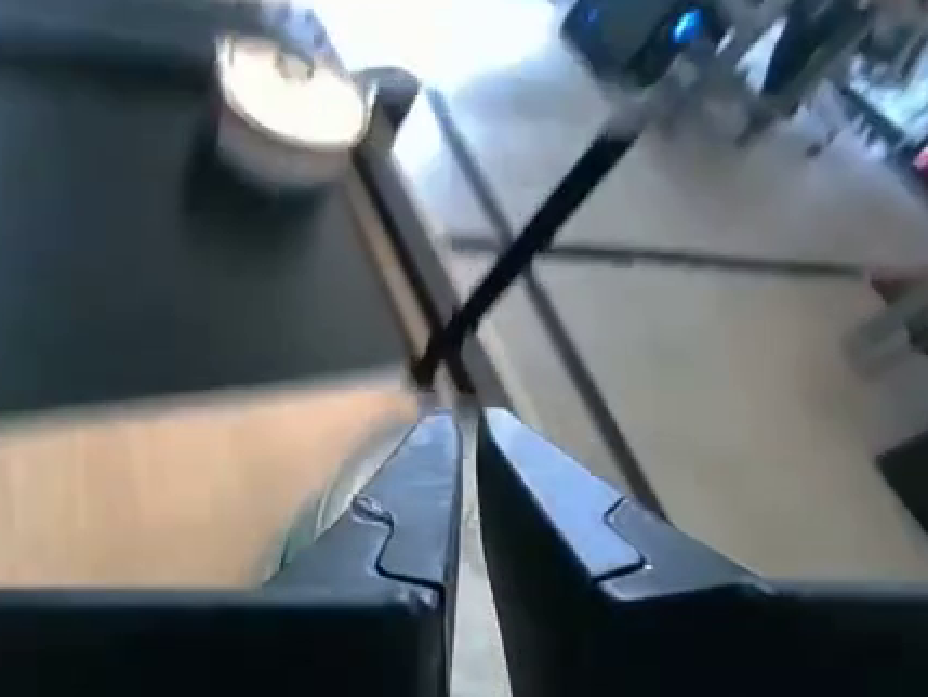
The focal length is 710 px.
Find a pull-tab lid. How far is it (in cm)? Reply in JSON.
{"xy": [290, 91], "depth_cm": 37.1}
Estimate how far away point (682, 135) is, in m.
2.92
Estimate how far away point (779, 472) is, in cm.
186.9
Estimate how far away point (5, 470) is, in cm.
18.9
